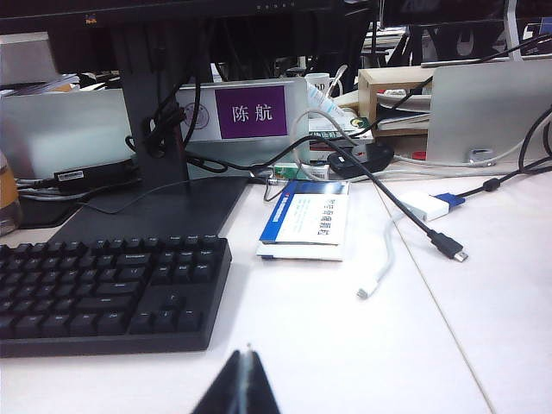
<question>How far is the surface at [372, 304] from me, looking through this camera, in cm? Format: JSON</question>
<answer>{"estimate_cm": 36.8}</answer>
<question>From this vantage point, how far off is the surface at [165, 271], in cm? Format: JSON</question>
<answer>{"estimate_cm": 38.0}</answer>
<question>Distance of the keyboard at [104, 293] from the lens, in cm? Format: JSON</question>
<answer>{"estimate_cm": 36.1}</answer>
